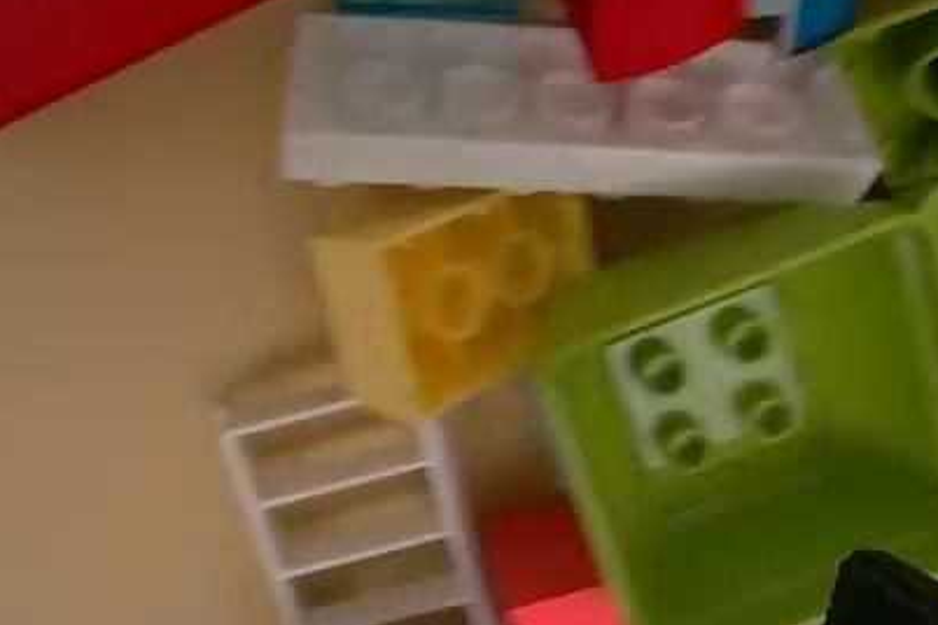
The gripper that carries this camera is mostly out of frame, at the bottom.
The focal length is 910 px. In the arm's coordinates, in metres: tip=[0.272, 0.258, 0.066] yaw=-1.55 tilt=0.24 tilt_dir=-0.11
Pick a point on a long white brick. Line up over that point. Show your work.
Long white brick: pixel (579, 113)
Going straight down, the gripper lands at: (379, 403)
Gap right in the picture ≈ 0.033 m
Gap up in the picture ≈ 0.048 m
Picture right, in the arm's axes = (cos(yaw), sin(yaw)) = (cos(-1.55), sin(-1.55)) = (0.021, -1.000)
Picture up, in the arm's axes = (-sin(yaw), cos(yaw)) = (1.000, 0.021)
Move = gap right · picture right + gap up · picture up = 0.033 · (0.021, -1.000) + 0.048 · (1.000, 0.021) = (0.049, -0.032) m
New position = tip + move = (0.272, 0.258) + (0.049, -0.032) = (0.321, 0.226) m
Length of the move = √(0.049² + (-0.032)²) = 0.059 m
Lined up already (within 0.02 m)? 0.059 ≥ 0.02, so no
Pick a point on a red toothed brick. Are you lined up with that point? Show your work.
Red toothed brick: pixel (78, 3)
Going straight down, the gripper lands at: (379, 403)
Gap right in the picture ≈ -0.045 m
Gap up in the picture ≈ 0.065 m
Picture right, in the arm's axes = (cos(yaw), sin(yaw)) = (cos(-1.55), sin(-1.55)) = (0.021, -1.000)
Picture up, in the arm's axes = (-sin(yaw), cos(yaw)) = (1.000, 0.021)
Move = gap right · picture right + gap up · picture up = -0.045 · (0.021, -1.000) + 0.065 · (1.000, 0.021) = (0.064, 0.046) m
New position = tip + move = (0.272, 0.258) + (0.064, 0.046) = (0.336, 0.304) m
Length of the move = √(0.064² + 0.046²) = 0.079 m
Lined up (within 0.02 m)? 0.079 ≥ 0.02, so no
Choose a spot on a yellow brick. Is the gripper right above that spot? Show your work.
Yellow brick: pixel (437, 304)
Going straight down, the gripper lands at: (379, 403)
Gap right in the picture ≈ 0.009 m
Gap up in the picture ≈ 0.018 m
Picture right, in the arm's axes = (cos(yaw), sin(yaw)) = (cos(-1.55), sin(-1.55)) = (0.021, -1.000)
Picture up, in the arm's axes = (-sin(yaw), cos(yaw)) = (1.000, 0.021)
Move = gap right · picture right + gap up · picture up = 0.009 · (0.021, -1.000) + 0.018 · (1.000, 0.021) = (0.018, -0.009) m
New position = tip + move = (0.272, 0.258) + (0.018, -0.009) = (0.290, 0.249) m
Length of the move = √(0.018² + (-0.009)²) = 0.02012 m
Lined up (within 0.02 m)? 0.02012 ≥ 0.02, so no
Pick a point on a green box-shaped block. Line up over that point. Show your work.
Green box-shaped block: pixel (787, 432)
Going straight down, the gripper lands at: (379, 403)
Gap right in the picture ≈ 0.076 m
Gap up in the picture ≈ -0.010 m
Picture right, in the arm's axes = (cos(yaw), sin(yaw)) = (cos(-1.55), sin(-1.55)) = (0.021, -1.000)
Picture up, in the arm's axes = (-sin(yaw), cos(yaw)) = (1.000, 0.021)
Move = gap right · picture right + gap up · picture up = 0.076 · (0.021, -1.000) + (-0.010) · (1.000, 0.021) = (-0.008, -0.076) m
New position = tip + move = (0.272, 0.258) + (-0.008, -0.076) = (0.264, 0.182) m
Length of the move = √((-0.008)² + (-0.076)²) = 0.076 m
Lined up already (within 0.02 m)? 0.076 ≥ 0.02, so no
